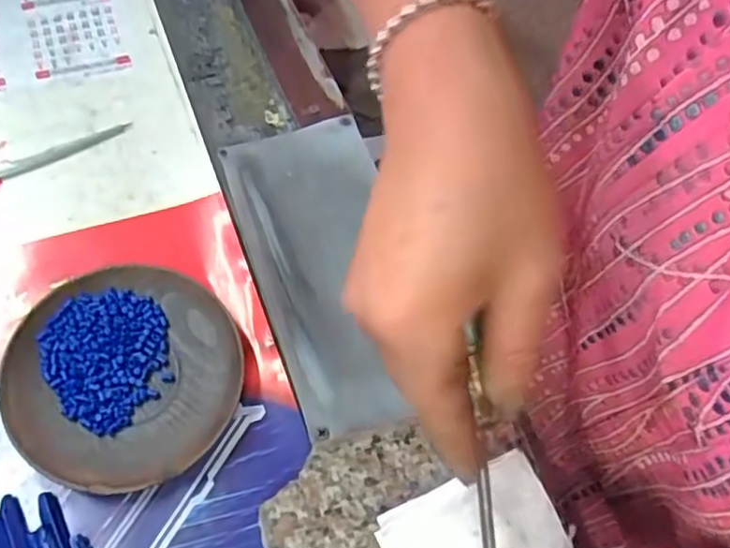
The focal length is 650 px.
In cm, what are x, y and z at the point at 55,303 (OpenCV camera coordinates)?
(-16.1, 1.5, 32.7)

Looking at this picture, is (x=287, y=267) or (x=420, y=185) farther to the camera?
(x=287, y=267)

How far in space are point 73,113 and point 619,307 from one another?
34.4 cm

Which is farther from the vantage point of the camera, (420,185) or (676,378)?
(676,378)

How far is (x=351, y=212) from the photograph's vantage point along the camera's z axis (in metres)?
0.386

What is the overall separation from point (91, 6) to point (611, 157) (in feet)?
1.279

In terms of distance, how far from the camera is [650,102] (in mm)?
238

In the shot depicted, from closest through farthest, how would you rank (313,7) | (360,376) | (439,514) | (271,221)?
1. (439,514)
2. (360,376)
3. (271,221)
4. (313,7)

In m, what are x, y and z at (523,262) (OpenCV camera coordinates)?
(0.049, -0.004, 0.206)

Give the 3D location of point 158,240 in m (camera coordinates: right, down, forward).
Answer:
(-0.121, -0.020, 0.372)

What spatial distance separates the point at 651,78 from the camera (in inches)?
9.31

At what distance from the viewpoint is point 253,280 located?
360mm

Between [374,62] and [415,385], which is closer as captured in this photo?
[415,385]

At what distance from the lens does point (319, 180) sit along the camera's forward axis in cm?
39.5

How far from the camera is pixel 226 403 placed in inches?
12.49

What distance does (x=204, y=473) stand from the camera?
311 mm

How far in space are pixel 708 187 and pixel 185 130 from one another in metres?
0.303

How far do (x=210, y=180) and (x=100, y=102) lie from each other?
0.332 ft

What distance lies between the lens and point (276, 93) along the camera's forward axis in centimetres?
44.4

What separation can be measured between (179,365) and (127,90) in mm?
205

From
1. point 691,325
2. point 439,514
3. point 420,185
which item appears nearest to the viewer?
point 420,185

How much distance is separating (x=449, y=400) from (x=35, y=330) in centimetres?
22.4

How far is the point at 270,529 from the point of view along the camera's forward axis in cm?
28.2
